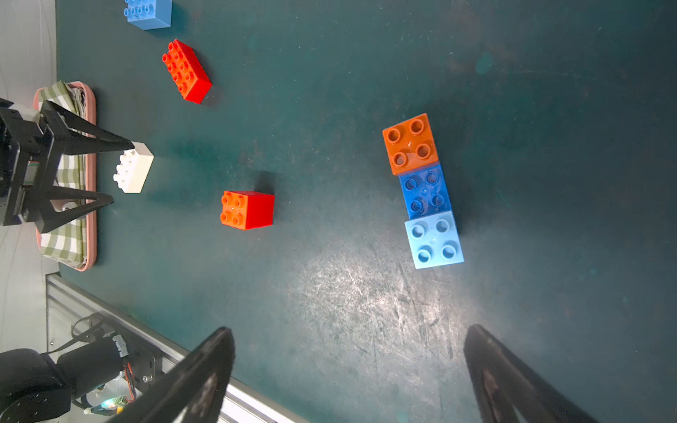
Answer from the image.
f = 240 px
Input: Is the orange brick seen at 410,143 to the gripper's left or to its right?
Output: right
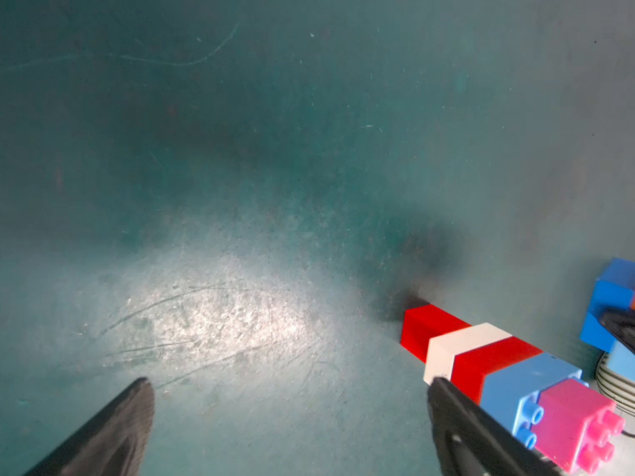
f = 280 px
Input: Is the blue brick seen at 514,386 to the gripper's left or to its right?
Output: right
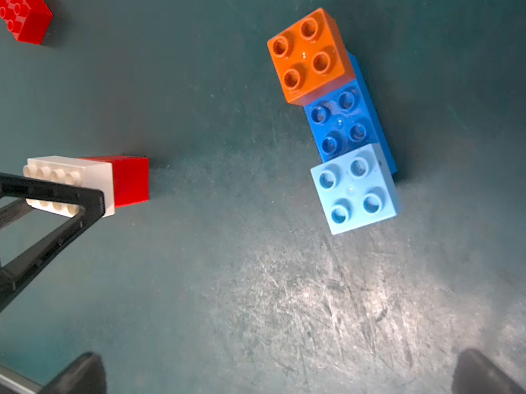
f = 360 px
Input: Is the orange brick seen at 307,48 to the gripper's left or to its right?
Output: right
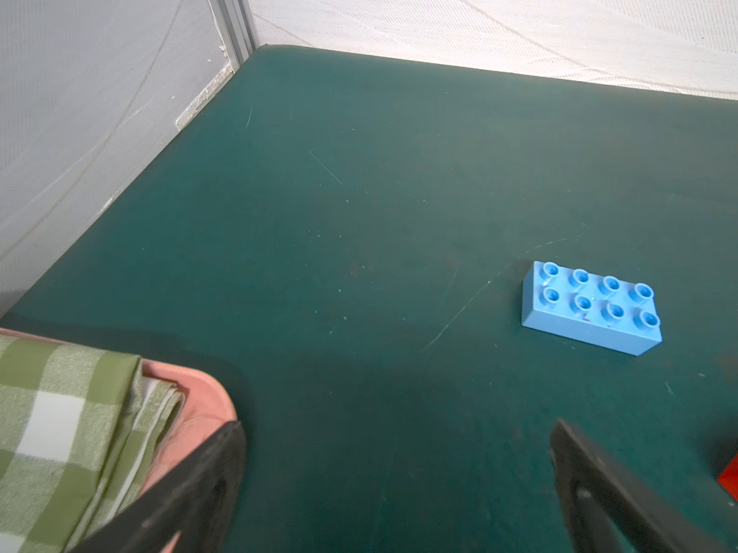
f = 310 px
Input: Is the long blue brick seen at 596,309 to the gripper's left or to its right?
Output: right
